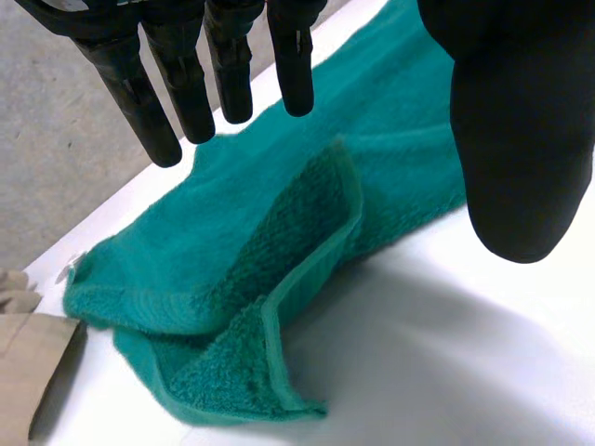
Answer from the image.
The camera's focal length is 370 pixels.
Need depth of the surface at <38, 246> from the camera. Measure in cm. About 58.0 cm.
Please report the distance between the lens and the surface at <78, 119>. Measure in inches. About 22.4 in.
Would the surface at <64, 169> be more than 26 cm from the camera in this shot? yes
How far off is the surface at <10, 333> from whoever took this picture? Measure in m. 0.238 m, roughly.
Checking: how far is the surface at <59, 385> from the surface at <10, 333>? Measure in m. Around 0.048 m.
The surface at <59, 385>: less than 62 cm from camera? yes
